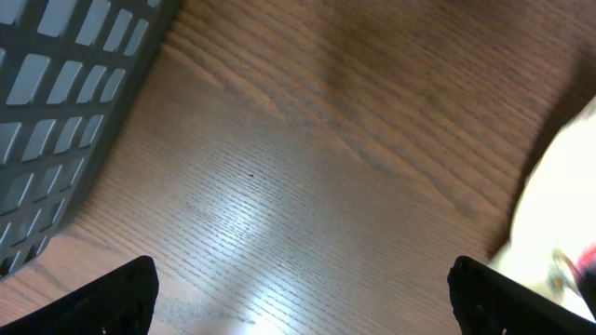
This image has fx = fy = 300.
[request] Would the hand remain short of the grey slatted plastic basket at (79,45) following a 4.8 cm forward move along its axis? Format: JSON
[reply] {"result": true}
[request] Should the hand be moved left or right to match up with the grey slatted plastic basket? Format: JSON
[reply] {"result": "left"}
